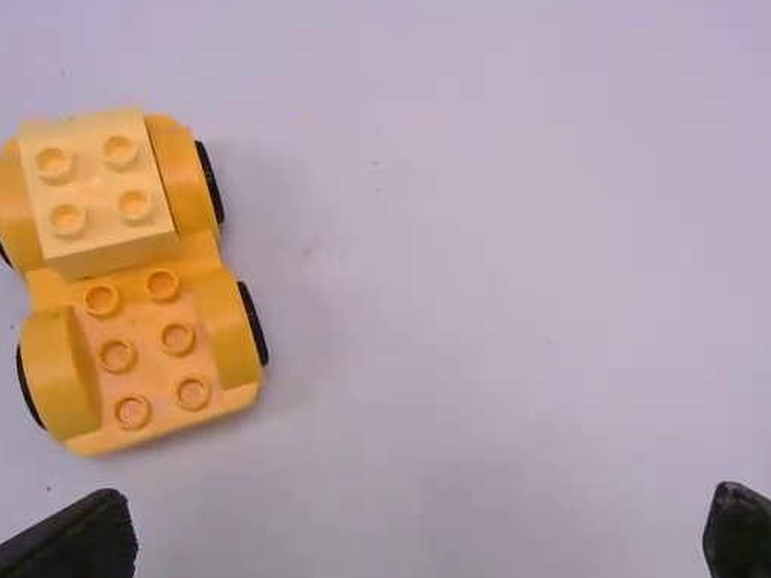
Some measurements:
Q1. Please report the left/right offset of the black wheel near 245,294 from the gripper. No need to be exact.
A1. From here, 0.05m to the left.

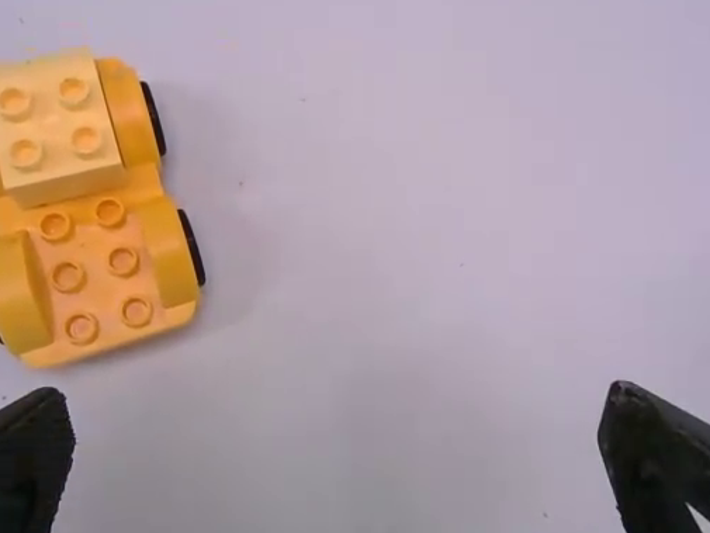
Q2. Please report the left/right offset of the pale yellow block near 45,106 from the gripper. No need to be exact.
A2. From here, 0.08m to the left.

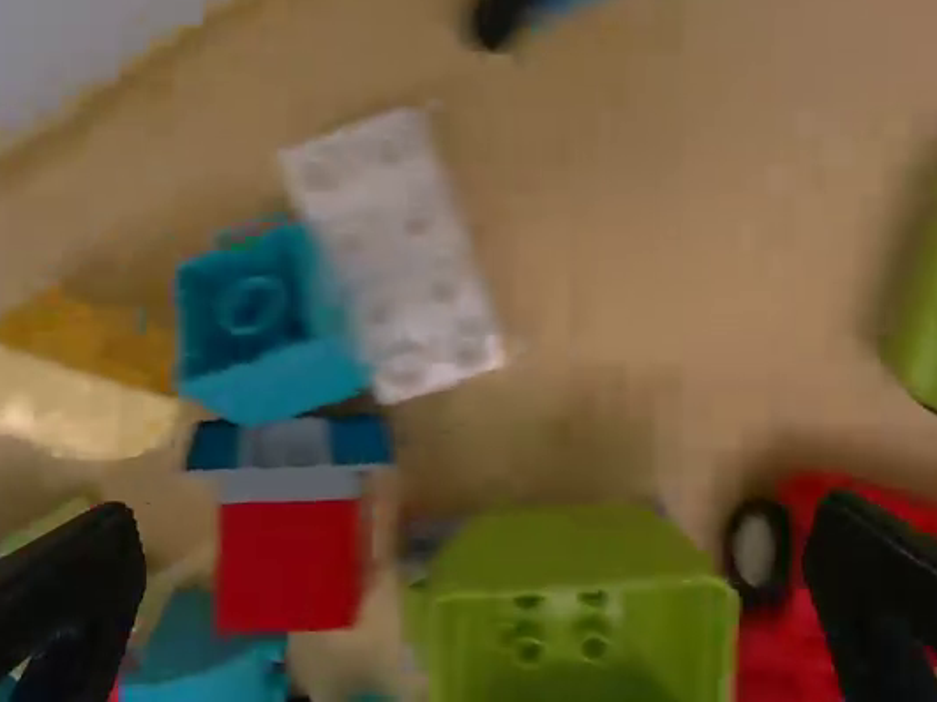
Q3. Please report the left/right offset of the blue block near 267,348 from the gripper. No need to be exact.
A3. From here, 0.04m to the left.

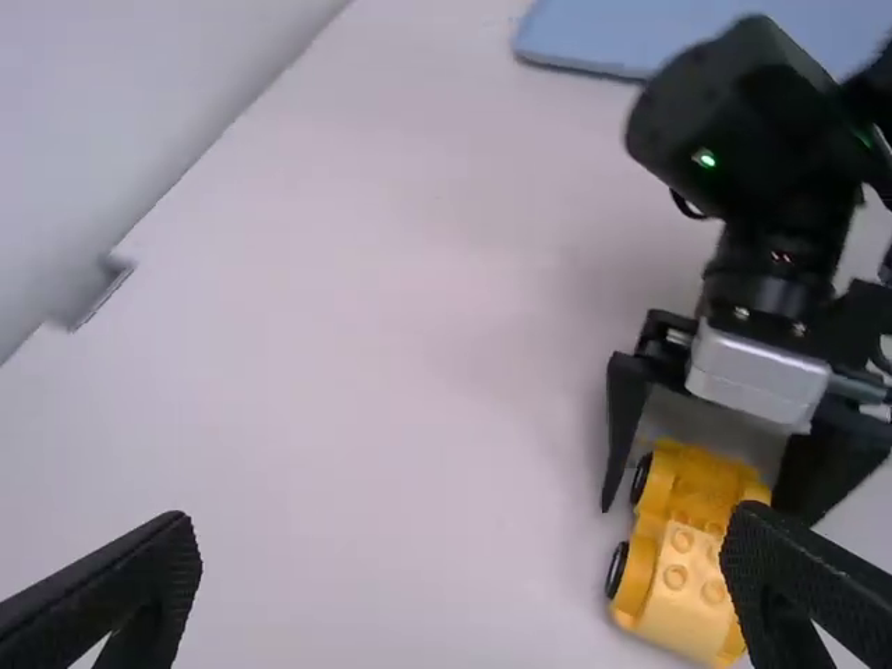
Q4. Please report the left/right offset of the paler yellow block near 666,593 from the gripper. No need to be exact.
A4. From here, 0.09m to the right.

